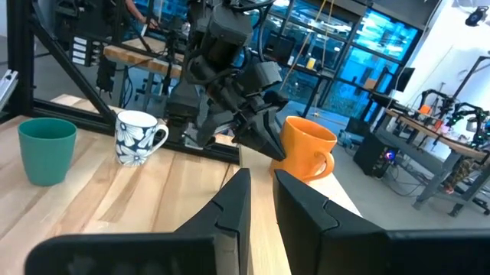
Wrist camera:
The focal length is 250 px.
Turn the picture a full 360 degrees. Is the orange mug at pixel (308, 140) now to the right or left of the dark green cup?
[A] left
[B] right
Answer:
[B]
After a quarter turn to the right, which edge would the dark green cup be closer to, the top or bottom?
[A] bottom
[B] top
Answer:
[B]
Sweeping left in the camera image, does the gripper travel toward or away from the orange mug?
[A] toward
[B] away from
Answer:
[B]
